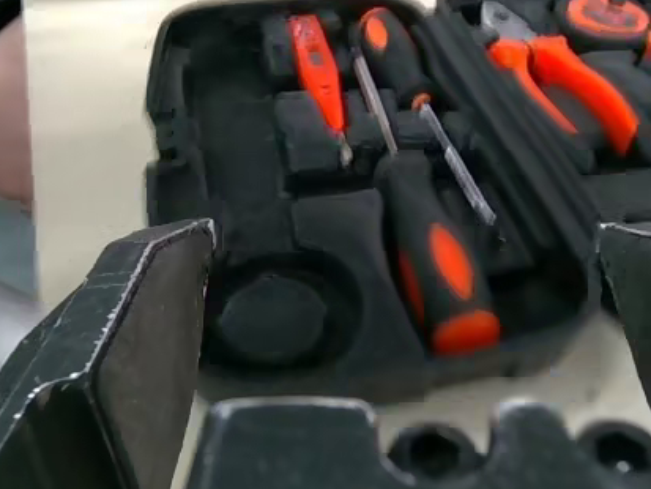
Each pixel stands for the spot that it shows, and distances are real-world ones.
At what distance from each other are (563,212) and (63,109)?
0.242 m

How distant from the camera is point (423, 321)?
198mm

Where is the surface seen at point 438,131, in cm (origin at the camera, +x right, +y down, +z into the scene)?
(4.9, -4.9, 26.5)

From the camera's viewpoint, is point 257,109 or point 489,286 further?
point 257,109

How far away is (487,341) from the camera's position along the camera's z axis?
0.193 m

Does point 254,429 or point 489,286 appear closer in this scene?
point 254,429

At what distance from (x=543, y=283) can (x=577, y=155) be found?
0.063m

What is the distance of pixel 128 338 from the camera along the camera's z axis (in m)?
0.067

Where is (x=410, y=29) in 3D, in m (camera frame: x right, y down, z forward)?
(0.046, -0.117, 0.330)

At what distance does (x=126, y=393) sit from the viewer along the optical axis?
2.60 inches

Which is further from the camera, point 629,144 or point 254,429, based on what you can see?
point 629,144

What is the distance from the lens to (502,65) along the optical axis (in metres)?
0.300

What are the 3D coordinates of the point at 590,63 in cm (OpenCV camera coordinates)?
(13.5, -9.2, 30.4)

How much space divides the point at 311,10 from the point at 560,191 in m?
0.183

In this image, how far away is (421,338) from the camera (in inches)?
7.79

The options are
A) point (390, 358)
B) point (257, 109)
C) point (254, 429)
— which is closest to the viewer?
point (254, 429)

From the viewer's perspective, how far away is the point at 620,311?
0.307 ft

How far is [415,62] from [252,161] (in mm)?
103

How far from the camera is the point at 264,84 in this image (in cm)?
30.6

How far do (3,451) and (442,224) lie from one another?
177mm

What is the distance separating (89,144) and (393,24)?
165mm

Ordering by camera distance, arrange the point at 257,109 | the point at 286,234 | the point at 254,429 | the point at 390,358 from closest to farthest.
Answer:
the point at 254,429, the point at 390,358, the point at 286,234, the point at 257,109

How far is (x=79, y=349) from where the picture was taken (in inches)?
2.48
